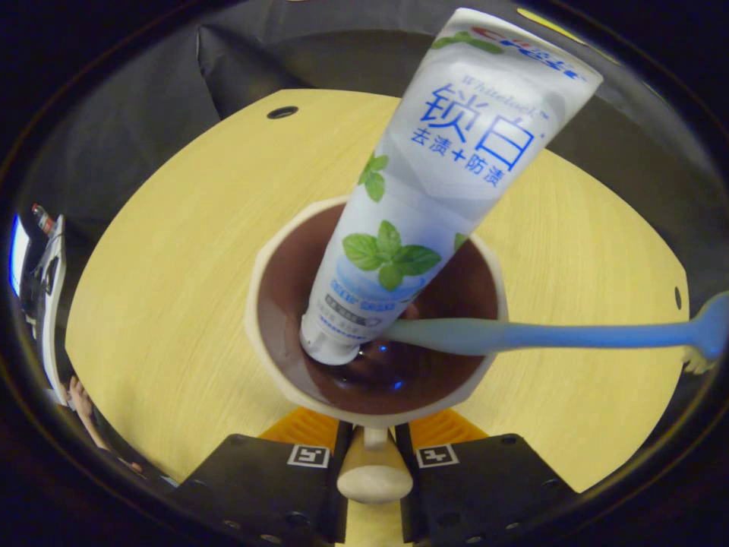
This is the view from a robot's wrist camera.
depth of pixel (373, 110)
28 cm
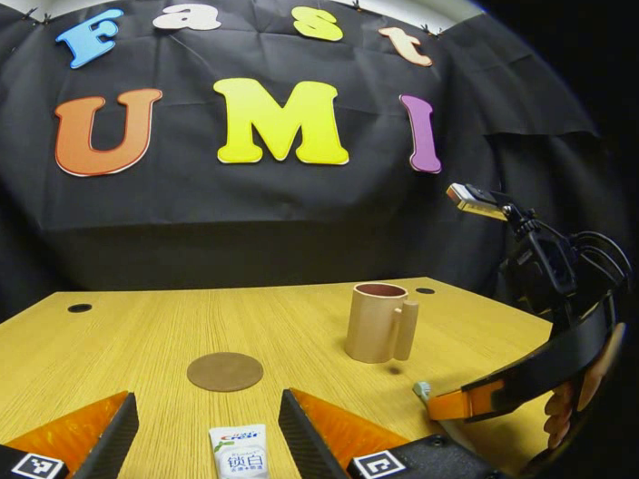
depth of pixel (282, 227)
78 cm
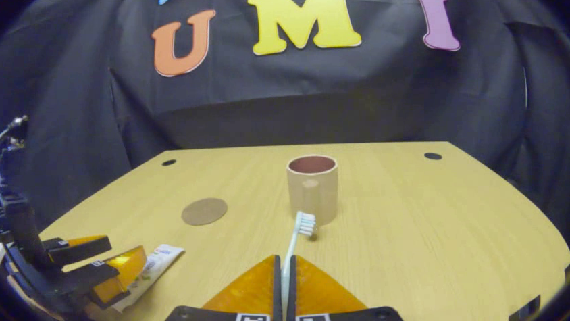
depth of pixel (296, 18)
57 cm
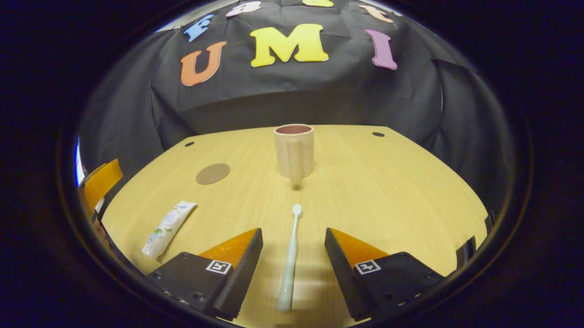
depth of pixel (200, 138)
59 cm
